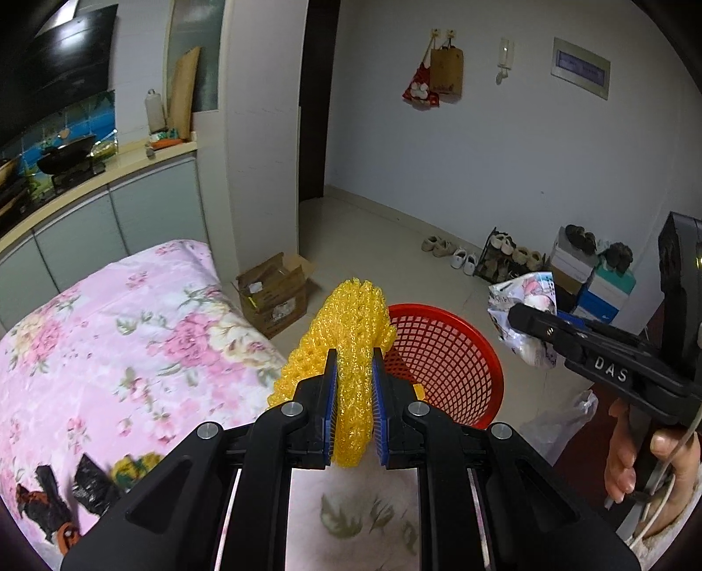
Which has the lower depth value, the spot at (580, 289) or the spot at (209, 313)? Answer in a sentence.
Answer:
From the camera's viewpoint, the closer of the spot at (580, 289) and the spot at (209, 313) is the spot at (209, 313).
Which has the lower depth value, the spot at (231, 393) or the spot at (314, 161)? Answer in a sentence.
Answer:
From the camera's viewpoint, the closer of the spot at (231, 393) and the spot at (314, 161) is the spot at (231, 393).
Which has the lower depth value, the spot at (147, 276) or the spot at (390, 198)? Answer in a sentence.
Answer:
From the camera's viewpoint, the closer of the spot at (147, 276) and the spot at (390, 198) is the spot at (147, 276).
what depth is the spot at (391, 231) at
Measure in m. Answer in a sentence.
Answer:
The camera is separated from the spot at (391, 231) by 1.98m.
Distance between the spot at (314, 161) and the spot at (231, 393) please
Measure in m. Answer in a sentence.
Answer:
The actual distance between the spot at (314, 161) and the spot at (231, 393) is close to 2.30m.
